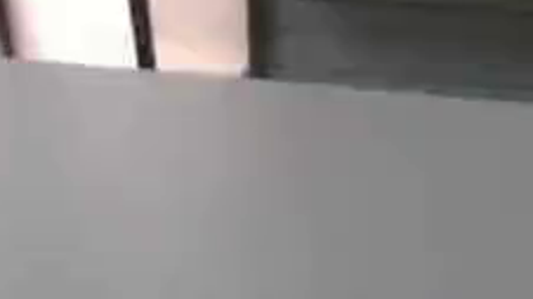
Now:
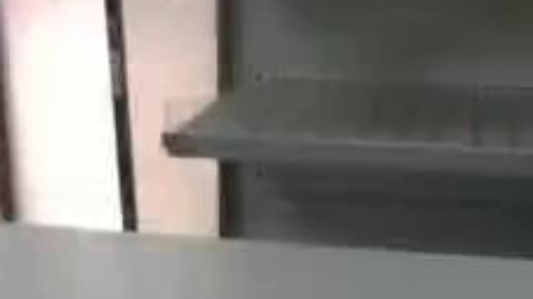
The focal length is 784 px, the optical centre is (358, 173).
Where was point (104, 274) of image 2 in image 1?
[112, 154]
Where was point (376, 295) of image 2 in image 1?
out of view
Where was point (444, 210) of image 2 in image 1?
[521, 23]
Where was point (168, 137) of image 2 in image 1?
out of view
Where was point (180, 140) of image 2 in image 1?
out of view
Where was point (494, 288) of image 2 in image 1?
out of view
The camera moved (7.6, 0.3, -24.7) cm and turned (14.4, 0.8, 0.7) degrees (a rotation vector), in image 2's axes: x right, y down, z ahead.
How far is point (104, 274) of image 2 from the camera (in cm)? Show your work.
In image 1: (112, 154)
Lens distortion: small
Without the rotation = (112, 154) rotated by (-14.4, -0.8, -0.7) degrees = (94, 358)
Disparity in y = 358 - 274 = 84 px
Pixels from centre = 358 - 173 = 185 px
Depth = (focal length · move down - pixels from centre · move ahead) / disparity = (784 · 0.3 - 185 · (-24.7)) / 84 = (235.2 - (-4569.5)) / 84 = 4804.7 / 84 = 57.2 cm
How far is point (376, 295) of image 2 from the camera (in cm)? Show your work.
In image 1: out of view, so can't triangulate
Estimated depth ≈ 54.5 cm
